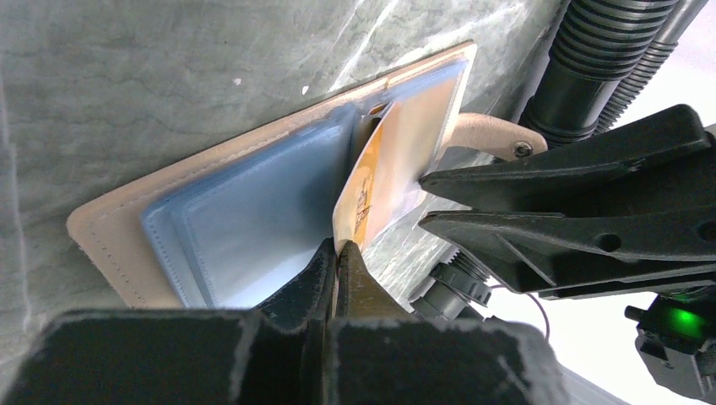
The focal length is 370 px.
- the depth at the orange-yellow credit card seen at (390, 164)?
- 16.1 cm
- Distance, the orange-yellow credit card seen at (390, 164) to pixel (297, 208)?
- 4.9 cm
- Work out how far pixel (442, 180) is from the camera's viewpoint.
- 18.7 cm
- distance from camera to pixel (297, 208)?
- 13.5 cm
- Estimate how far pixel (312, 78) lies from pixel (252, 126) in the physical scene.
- 2.3 cm
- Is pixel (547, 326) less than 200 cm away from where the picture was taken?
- yes
